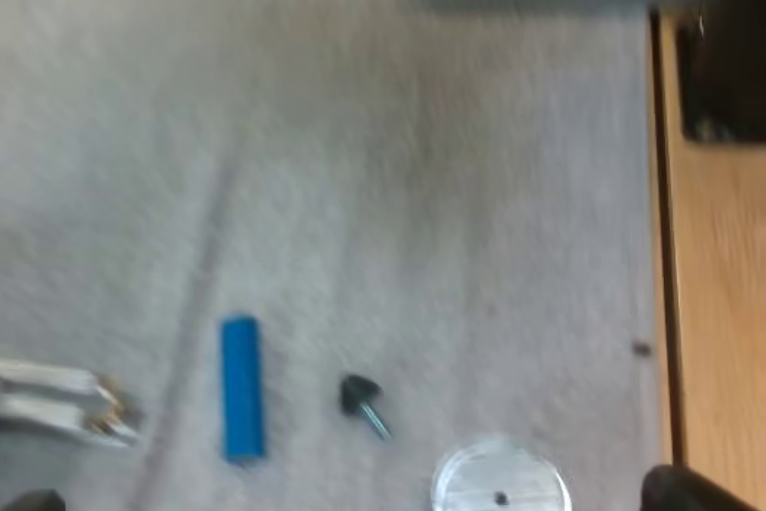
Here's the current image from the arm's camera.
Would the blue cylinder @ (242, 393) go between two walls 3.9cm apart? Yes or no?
yes
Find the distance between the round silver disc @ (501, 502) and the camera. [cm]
32.7
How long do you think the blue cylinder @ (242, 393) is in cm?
6.5
